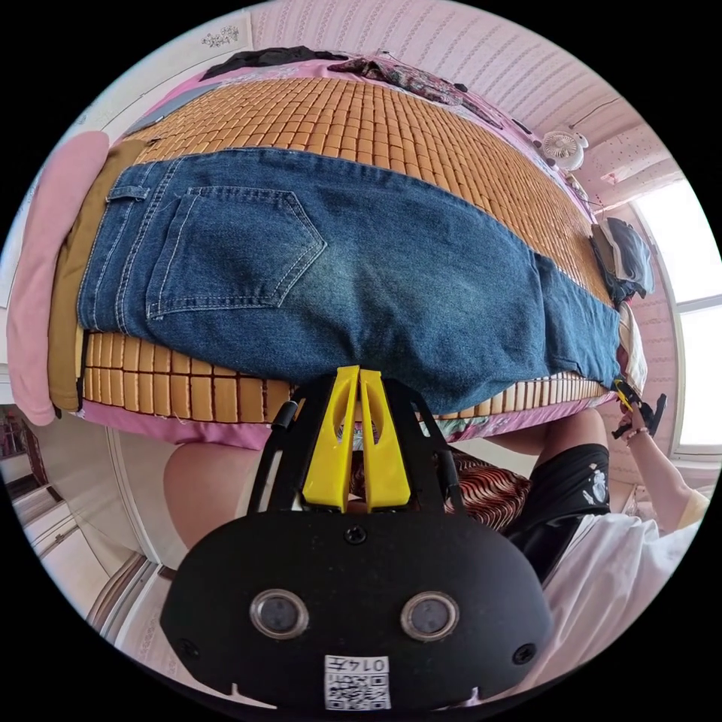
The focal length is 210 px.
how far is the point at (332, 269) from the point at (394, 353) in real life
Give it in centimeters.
8.4 centimetres.
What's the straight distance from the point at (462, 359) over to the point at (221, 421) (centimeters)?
21.7 centimetres.
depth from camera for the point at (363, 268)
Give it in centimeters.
16.7 centimetres.
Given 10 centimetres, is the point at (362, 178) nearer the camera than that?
No.
